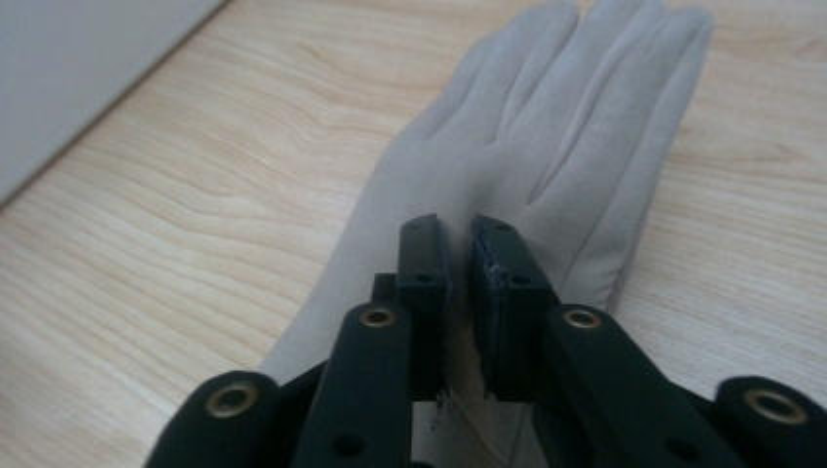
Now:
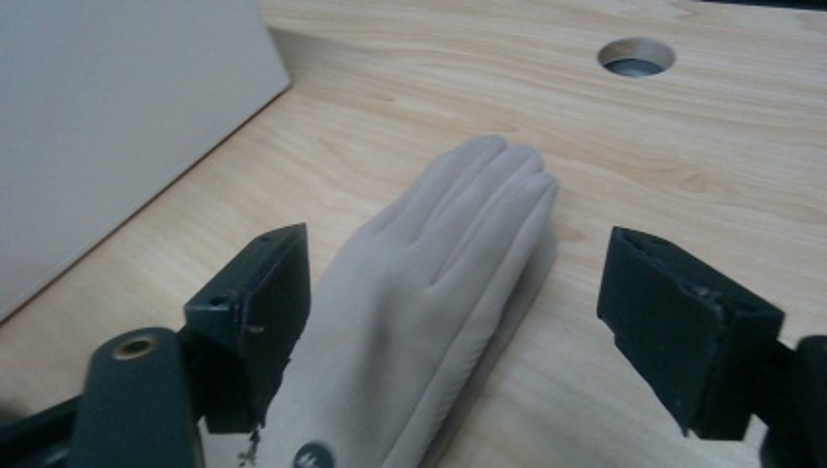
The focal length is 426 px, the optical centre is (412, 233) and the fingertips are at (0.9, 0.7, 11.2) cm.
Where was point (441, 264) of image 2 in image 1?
[543, 169]
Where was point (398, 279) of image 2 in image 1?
[484, 196]
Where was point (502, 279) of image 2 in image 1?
[634, 184]
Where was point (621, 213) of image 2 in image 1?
[728, 97]
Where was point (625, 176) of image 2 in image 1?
[722, 52]
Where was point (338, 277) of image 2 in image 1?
[385, 208]
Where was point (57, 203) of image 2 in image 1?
out of view
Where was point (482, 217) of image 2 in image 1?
[594, 93]
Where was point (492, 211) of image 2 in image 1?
[610, 81]
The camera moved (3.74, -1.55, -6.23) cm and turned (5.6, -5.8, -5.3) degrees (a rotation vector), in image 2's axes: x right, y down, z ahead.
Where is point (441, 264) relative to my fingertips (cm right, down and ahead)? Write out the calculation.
Same point in image 1: (543, 169)
Lens distortion: small
Corrected for the turn = (543, 169) rotated by (-5.6, 5.8, 5.3) degrees = (594, 224)
Shift in x = 594 − 441 = 153 px
Pixels from centre = 594 − 412 = 182 px
Depth = (focal length × move right − pixels from centre × move ahead) / shift = (426 × 3.74 − 182 × (-6.23)) / 153 = (1593.24 − (-1133.86)) / 153 = 2727.1 / 153 = 17.8 cm
Right of the camera = (x − centre x) × depth / focal length = (441 − 412) × 17.8 / 426 = 1.2 cm
Down from the camera = (y − centre y) × depth / focal length = (264 − 233) × 17.8 / 426 = 1.3 cm
Offset = (right, down, depth) − fingertips = (1.2, 1.3, 17.8) − (0.9, 0.7, 11.2) = (0.3, 0.6, 6.6) cm
Between the fingers? no
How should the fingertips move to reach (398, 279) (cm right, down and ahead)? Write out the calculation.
Same point in image 1: (484, 196)
Lens distortion: small
Corrected for the turn = (484, 196) rotated by (-5.6, 5.8, 5.3) degrees = (530, 246)
Shift in x = 530 − 398 = 132 px
Pixels from centre = 530 − 412 = 118 px
Depth = (focal length × move right − pixels from centre × move ahead) / shift = (426 × 3.74 − 118 × (-6.23)) / 132 = (1593.24 − (-735.14)) / 132 = 2328.38 / 132 = 17.6 cm
Right of the camera = (x − centre x) × depth / focal length = (398 − 412) × 17.6 / 426 = -0.6 cm
Down from the camera = (y − centre y) × depth / focal length = (279 − 233) × 17.6 / 426 = 1.9 cm
Offset = (right, down, depth) − fingertips = (-0.6, 1.9, 17.6) − (0.9, 0.7, 11.2) = (-1.5, 1.2, 6.4) cm
Between the fingers? no
